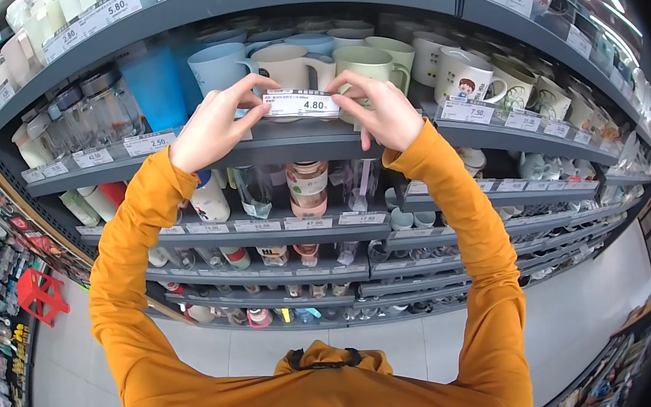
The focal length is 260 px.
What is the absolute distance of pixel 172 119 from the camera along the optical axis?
1.060ft

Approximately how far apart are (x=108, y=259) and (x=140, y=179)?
0.336 ft

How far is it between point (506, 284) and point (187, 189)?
415 mm

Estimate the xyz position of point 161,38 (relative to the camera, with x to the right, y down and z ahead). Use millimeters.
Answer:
(-294, -317, 334)

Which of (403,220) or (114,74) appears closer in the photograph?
(114,74)

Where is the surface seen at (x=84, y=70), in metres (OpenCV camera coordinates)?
(-0.468, -0.278, 0.285)

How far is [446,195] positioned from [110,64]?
1.815 feet

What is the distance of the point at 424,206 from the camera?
0.486 meters

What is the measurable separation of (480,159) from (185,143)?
541 millimetres

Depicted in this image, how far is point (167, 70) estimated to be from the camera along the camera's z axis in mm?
285

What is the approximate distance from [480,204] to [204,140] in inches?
12.83

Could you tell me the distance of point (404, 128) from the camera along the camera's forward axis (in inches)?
10.36

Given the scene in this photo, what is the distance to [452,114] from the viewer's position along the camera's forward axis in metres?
0.335

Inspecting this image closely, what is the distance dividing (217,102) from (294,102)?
4.17 inches

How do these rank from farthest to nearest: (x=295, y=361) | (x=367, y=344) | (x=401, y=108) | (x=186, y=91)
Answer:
(x=367, y=344), (x=295, y=361), (x=186, y=91), (x=401, y=108)

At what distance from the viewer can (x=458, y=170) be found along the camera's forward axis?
0.264m

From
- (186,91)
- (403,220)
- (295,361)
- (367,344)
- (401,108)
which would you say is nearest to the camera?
(401,108)

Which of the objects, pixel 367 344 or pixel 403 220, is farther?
pixel 367 344

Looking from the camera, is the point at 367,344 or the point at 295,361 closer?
the point at 295,361

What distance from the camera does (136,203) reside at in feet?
0.708

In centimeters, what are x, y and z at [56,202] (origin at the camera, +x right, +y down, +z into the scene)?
(-72.3, -0.4, 40.5)

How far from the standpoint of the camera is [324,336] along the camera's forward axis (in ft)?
4.522

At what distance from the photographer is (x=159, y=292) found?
0.964m
